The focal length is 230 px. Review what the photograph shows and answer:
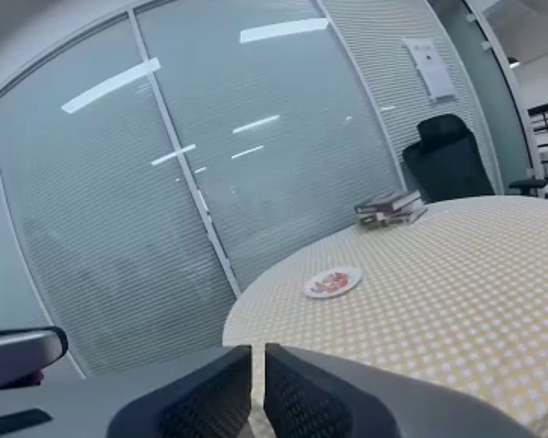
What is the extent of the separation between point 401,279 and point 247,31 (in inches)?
54.92

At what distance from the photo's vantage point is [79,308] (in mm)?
928

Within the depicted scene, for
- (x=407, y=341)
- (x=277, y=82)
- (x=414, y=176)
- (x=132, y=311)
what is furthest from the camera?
(x=414, y=176)

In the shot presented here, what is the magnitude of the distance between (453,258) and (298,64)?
1.192 meters

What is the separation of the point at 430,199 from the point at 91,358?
7.052 feet

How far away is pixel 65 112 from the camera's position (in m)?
0.896

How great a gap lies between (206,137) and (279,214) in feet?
1.706

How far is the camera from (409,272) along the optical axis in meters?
0.467

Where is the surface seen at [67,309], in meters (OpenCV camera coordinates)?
(-1.121, 0.483, 0.911)

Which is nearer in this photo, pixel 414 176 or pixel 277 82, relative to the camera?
pixel 277 82

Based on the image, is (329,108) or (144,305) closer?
(144,305)

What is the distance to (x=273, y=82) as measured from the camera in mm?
1113

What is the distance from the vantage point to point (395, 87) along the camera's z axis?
4.110ft

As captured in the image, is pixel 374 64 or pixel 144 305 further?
pixel 374 64

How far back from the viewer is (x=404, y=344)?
28.0cm

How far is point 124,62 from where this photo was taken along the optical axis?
3.136 feet

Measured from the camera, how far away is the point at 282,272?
2.691ft

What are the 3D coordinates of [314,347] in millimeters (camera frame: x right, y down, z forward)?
(71, 219, 356)

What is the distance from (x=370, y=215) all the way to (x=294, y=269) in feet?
1.184

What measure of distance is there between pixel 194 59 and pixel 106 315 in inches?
56.02

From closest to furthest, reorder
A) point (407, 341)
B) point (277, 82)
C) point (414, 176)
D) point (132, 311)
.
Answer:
point (407, 341) → point (132, 311) → point (277, 82) → point (414, 176)

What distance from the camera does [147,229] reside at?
3.301 ft

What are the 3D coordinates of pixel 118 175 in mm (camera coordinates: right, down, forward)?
(-752, -225, 972)
